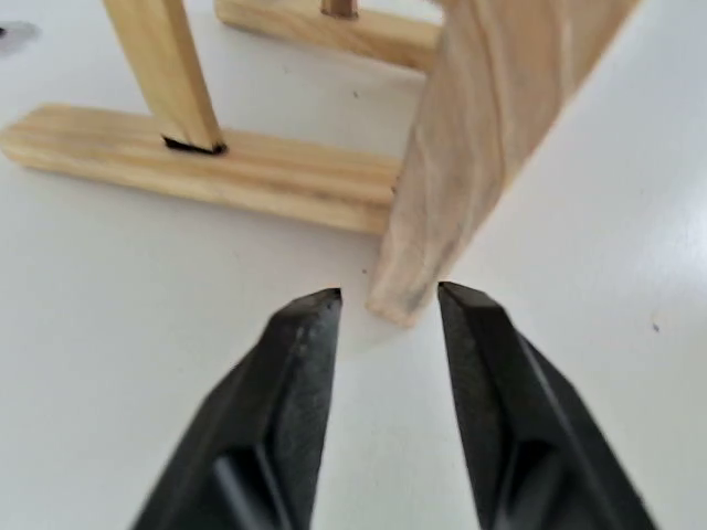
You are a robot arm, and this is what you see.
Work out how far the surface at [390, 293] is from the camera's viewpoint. Roughly 5.3 inches from the viewpoint.
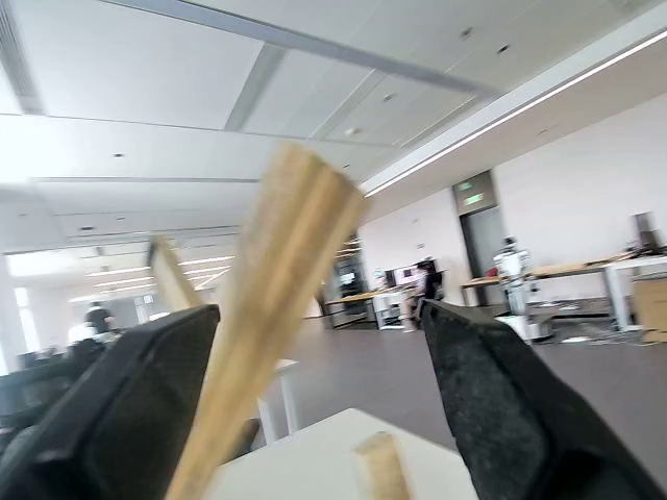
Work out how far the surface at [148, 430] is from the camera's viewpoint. Roughly 2.7 inches from the viewpoint.
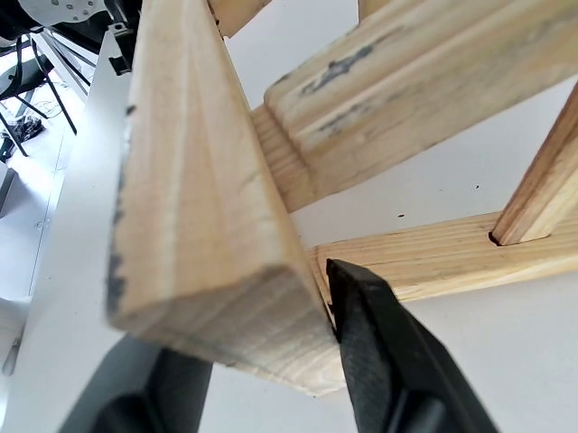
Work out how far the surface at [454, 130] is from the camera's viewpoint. Roughly 2.6 inches from the viewpoint.
